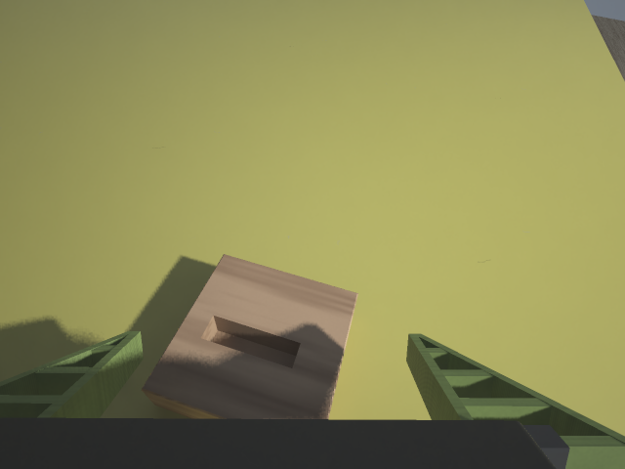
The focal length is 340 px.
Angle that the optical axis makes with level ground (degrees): 48
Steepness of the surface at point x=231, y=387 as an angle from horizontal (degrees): 0
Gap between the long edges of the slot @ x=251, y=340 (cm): 1
